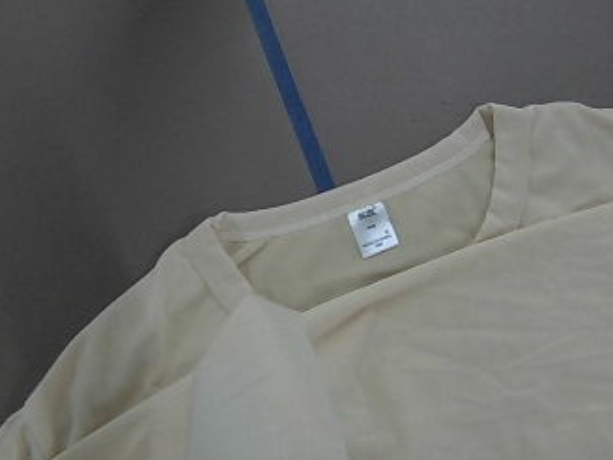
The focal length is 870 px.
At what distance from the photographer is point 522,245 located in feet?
1.507

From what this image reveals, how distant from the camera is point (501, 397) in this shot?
0.443m

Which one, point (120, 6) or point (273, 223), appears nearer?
point (273, 223)

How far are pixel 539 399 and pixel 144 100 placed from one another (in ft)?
0.871

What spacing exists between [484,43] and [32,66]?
10.25 inches

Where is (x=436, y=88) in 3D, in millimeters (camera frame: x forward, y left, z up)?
(483, -72, 79)

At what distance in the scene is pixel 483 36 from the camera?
48.8 cm

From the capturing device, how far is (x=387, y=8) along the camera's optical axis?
495mm

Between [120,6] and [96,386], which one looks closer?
[96,386]

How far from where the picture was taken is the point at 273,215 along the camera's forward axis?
0.470 metres

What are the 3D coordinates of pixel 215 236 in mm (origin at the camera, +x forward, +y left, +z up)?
(467, 49, -3)

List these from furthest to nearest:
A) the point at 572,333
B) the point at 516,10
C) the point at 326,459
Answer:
the point at 516,10 > the point at 572,333 > the point at 326,459

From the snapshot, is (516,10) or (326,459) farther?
(516,10)

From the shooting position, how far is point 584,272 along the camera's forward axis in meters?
0.455

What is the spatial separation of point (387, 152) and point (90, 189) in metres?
0.166

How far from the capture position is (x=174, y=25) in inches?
19.66

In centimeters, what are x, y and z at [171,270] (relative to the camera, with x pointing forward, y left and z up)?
(46.5, 7.2, -2.1)

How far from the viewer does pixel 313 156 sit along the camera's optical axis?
0.478 metres

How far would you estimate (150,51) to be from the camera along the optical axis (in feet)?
1.629

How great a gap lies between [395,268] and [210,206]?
0.346ft

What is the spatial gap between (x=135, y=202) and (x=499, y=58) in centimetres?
21.8

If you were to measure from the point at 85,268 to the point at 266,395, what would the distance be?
0.256 metres

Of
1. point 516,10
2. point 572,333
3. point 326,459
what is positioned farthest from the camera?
point 516,10
